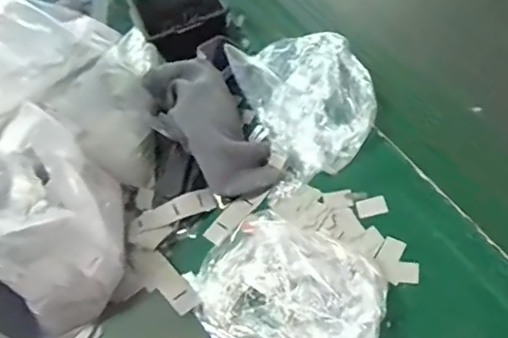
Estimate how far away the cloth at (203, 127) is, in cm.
59.6
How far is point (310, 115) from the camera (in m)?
0.597
